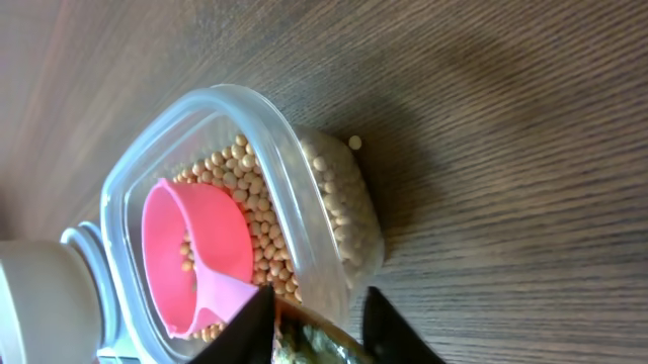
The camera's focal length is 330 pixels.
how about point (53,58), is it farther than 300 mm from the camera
Yes
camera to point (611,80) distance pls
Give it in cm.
10.3 cm
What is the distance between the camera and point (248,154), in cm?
15.1 cm
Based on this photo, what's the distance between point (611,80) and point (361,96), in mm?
91 mm
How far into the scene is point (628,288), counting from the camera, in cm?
10.7 cm
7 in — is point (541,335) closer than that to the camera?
Yes
